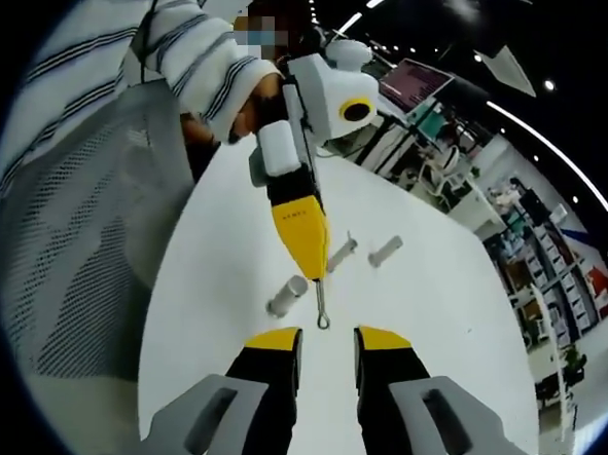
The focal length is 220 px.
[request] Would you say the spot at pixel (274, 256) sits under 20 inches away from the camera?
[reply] yes
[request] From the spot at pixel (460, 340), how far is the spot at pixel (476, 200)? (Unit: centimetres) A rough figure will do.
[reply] around 316 centimetres
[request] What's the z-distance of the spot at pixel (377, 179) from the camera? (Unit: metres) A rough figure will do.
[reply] around 0.60 metres
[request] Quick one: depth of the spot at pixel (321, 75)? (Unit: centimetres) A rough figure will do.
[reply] around 13 centimetres
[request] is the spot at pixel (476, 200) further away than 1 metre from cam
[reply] yes
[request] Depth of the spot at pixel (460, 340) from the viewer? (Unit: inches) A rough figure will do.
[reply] around 13 inches
